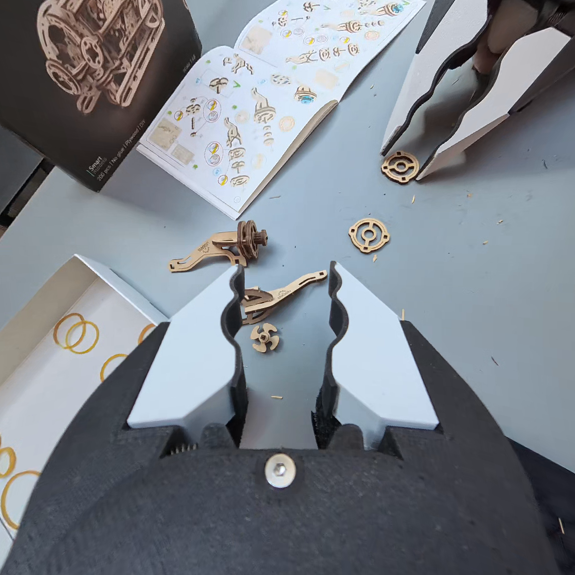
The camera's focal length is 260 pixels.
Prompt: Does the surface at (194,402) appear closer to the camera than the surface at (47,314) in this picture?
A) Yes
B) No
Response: A

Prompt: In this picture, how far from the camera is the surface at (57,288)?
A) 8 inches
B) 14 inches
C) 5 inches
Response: A

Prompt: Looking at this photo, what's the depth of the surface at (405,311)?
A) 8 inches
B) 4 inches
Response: A

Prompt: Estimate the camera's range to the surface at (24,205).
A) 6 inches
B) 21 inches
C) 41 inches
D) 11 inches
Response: D

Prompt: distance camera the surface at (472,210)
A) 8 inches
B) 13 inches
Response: A

